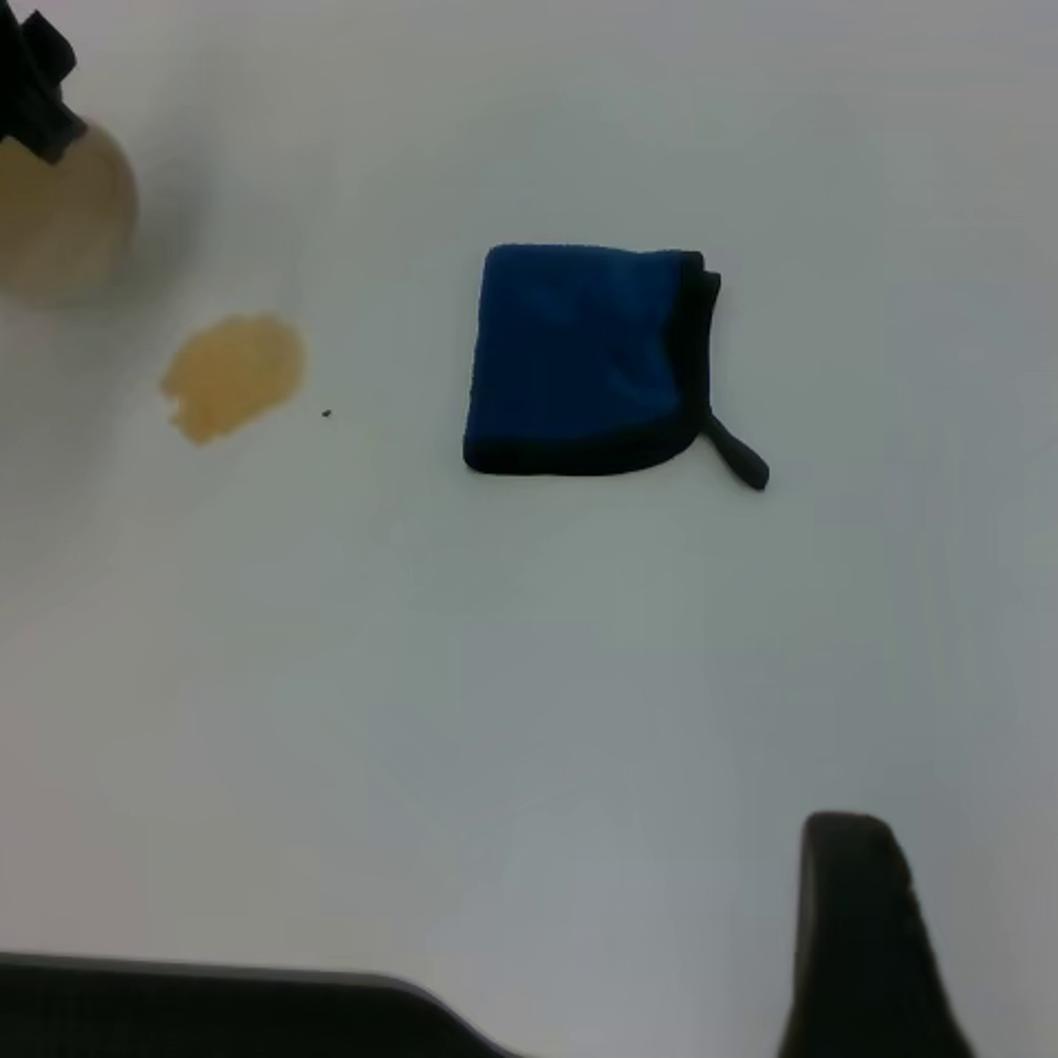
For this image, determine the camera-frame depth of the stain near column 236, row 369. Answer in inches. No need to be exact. About 24in.
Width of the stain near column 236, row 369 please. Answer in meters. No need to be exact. About 0.06m.
